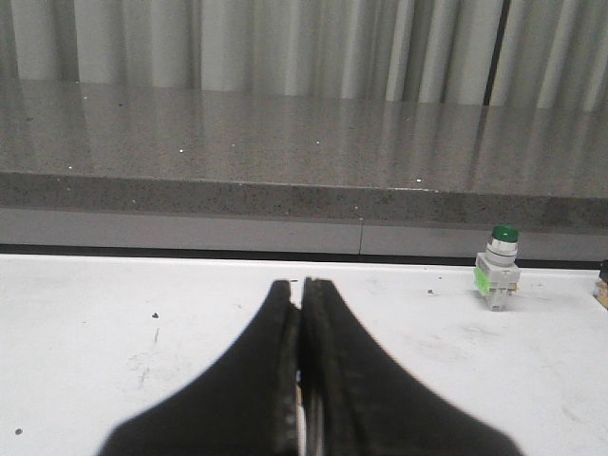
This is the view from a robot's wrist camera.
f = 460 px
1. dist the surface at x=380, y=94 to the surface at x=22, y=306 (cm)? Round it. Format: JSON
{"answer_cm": 90}
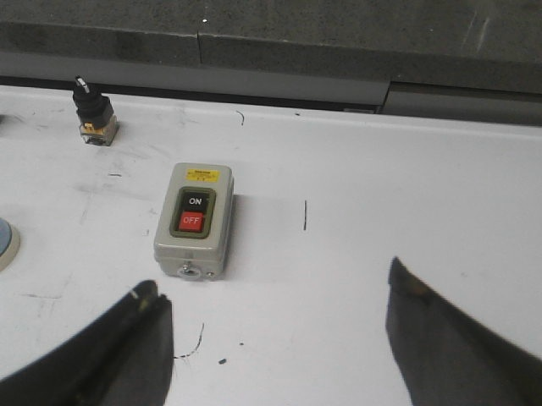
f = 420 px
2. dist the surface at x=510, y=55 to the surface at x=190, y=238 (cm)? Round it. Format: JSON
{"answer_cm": 39}
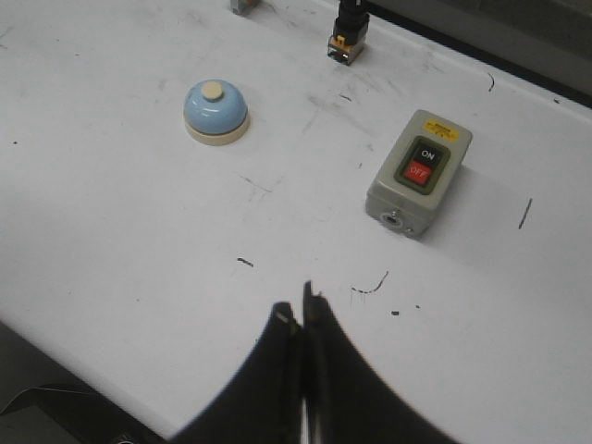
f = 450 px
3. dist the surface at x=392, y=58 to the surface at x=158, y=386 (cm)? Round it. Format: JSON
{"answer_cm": 40}
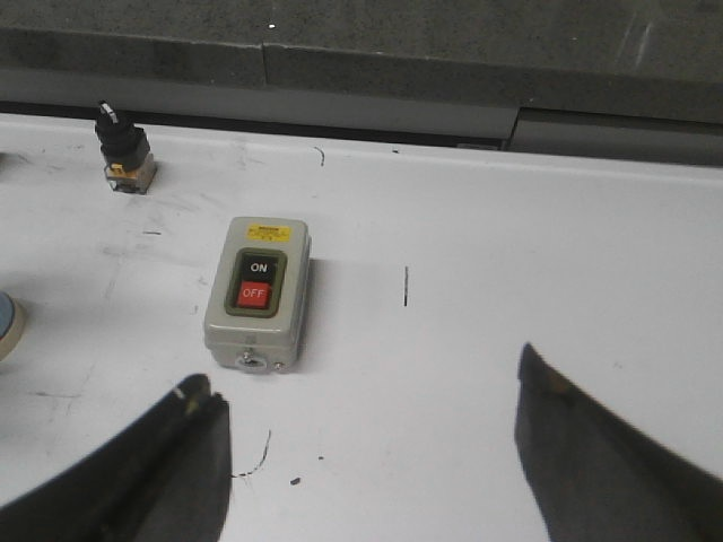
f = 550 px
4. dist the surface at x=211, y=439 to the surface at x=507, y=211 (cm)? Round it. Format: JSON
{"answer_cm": 41}
